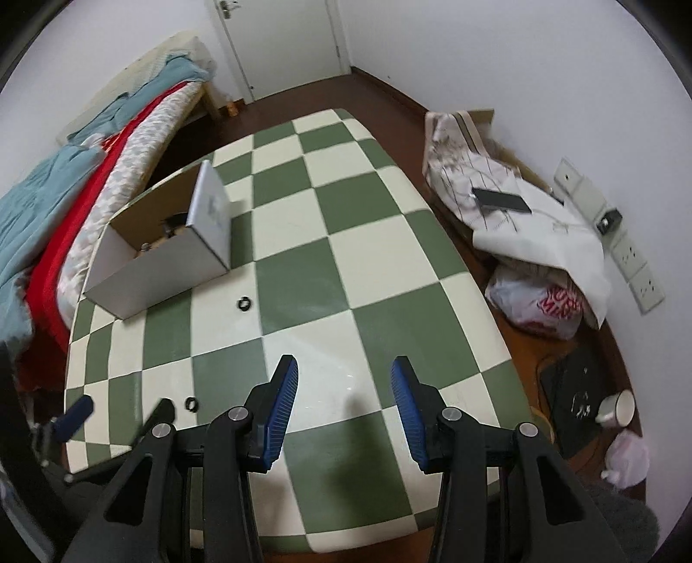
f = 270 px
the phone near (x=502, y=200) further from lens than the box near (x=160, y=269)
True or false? True
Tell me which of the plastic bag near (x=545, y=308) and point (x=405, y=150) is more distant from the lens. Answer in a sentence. Ranking the plastic bag near (x=545, y=308) and point (x=405, y=150) by depth, the farther comes out as point (x=405, y=150).
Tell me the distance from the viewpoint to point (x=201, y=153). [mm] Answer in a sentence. The distance from the camera to point (x=201, y=153) is 1399mm.
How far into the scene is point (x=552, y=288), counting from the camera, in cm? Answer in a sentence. The camera sees point (x=552, y=288) at a depth of 44.3cm.
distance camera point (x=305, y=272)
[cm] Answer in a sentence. Point (x=305, y=272) lies at roughly 23.4cm from the camera.
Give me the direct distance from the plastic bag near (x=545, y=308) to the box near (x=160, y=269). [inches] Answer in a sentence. Taking depth into account, the plastic bag near (x=545, y=308) and the box near (x=160, y=269) are 26.3in apart.
